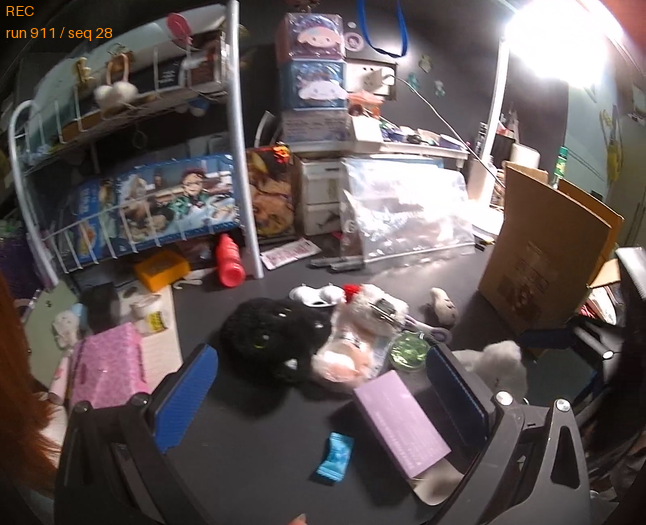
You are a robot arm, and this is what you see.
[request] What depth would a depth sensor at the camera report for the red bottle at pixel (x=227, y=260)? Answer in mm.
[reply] 306 mm
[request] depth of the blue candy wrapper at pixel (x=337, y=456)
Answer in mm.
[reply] 146 mm
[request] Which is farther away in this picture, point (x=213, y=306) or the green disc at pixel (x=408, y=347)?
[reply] point (x=213, y=306)
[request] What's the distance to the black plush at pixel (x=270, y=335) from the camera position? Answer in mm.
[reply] 193 mm
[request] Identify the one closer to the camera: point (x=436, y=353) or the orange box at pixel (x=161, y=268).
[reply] point (x=436, y=353)
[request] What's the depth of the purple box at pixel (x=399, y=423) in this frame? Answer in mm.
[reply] 148 mm
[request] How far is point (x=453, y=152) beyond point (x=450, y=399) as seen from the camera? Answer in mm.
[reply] 286 mm
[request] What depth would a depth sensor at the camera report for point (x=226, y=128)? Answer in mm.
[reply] 405 mm
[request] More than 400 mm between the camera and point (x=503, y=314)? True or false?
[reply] false
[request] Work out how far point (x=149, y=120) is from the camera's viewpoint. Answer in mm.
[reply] 326 mm
